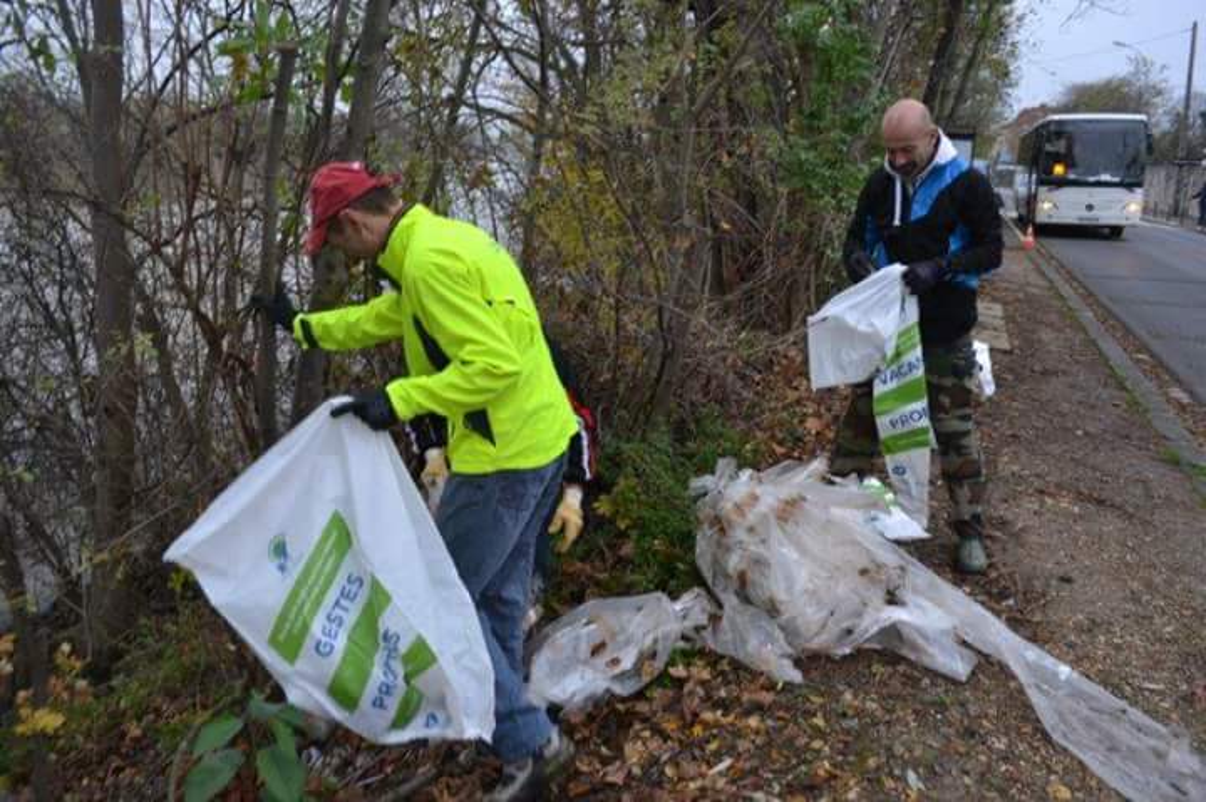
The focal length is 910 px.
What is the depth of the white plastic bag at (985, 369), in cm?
514.1
